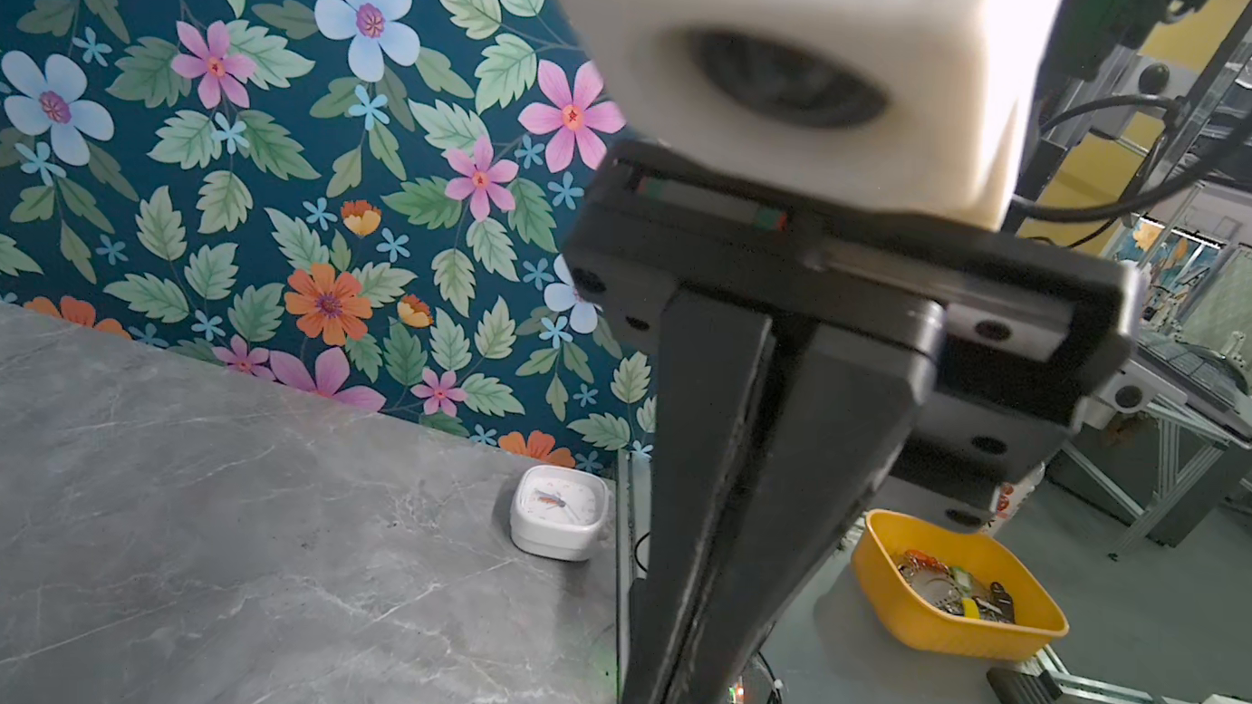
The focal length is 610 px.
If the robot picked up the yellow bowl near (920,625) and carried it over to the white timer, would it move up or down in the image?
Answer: Up
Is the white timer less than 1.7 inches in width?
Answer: No
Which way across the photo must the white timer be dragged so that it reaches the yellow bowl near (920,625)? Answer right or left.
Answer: Right
